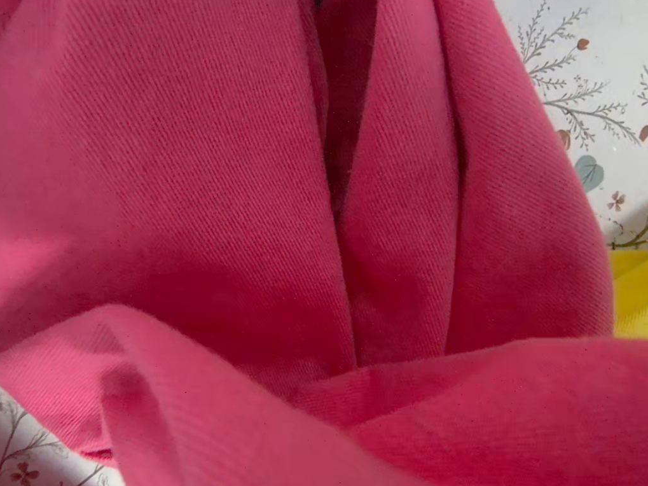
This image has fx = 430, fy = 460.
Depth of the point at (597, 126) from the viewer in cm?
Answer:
24.7 cm.
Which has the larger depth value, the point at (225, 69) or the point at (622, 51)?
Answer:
The point at (622, 51).
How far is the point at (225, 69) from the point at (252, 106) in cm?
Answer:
1.2 cm.
